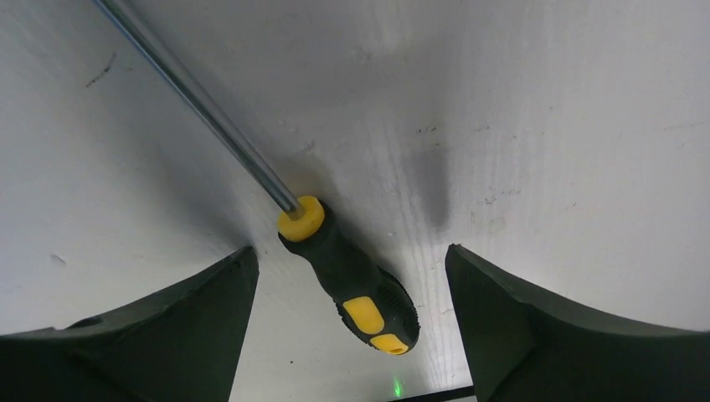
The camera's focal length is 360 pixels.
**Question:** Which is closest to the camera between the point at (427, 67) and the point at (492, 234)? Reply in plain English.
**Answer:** The point at (427, 67) is closest.

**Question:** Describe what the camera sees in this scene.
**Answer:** A screwdriver with a black and yellow handle and a long metal shaft lies on a scuffed, pale surface. Dark gripper fingers reach in from the bottom left and bottom right, on either side of the handle. A small green glow shows near the bottom edge.

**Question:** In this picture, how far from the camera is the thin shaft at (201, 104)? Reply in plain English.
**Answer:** Its depth is about 3.9 inches.

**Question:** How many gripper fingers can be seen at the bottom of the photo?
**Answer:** Two

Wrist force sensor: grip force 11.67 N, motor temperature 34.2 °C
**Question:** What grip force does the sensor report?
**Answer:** The sensor reports a grip force of 11.67 N.

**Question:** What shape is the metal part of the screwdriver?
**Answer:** A long, straight rod

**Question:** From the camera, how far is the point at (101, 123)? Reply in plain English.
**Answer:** Roughly 4.0 inches.

